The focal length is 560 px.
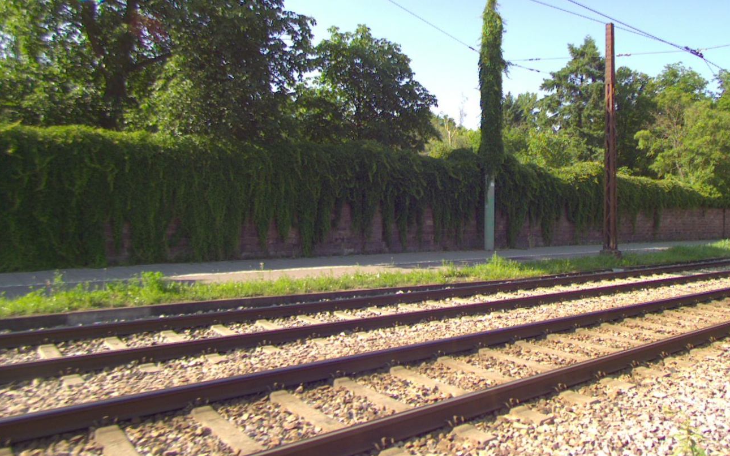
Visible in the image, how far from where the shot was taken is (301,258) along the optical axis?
15.5 m

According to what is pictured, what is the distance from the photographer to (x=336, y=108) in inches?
850

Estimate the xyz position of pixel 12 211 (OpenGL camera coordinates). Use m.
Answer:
(-7.00, 0.32, -11.71)

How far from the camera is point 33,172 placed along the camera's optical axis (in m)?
11.8

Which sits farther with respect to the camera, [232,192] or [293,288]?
[232,192]

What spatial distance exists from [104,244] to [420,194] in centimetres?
949

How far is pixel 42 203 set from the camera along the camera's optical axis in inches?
472

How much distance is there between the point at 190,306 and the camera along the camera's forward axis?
8.36 m

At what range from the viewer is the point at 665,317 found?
27.3ft

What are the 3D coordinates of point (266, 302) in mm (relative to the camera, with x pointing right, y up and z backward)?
(-1542, -1133, -9073)

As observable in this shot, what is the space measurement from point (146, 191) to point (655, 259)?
14807 millimetres

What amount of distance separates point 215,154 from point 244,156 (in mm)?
777

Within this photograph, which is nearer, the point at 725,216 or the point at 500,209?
the point at 500,209

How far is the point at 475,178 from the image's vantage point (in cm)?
1984

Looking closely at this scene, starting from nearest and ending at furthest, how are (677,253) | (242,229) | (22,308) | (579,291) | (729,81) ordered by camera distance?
(22,308) → (579,291) → (242,229) → (677,253) → (729,81)

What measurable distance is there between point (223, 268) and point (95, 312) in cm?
525

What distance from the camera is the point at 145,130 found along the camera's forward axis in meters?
14.9

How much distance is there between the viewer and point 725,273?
14.3 m

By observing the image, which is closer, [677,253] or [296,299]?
[296,299]

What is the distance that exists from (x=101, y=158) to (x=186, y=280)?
3818 millimetres

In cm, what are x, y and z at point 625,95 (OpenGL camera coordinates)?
(2583, 1261, -5380)

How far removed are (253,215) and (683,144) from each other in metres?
32.0

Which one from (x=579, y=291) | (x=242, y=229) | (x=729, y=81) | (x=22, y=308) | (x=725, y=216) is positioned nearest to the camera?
(x=22, y=308)
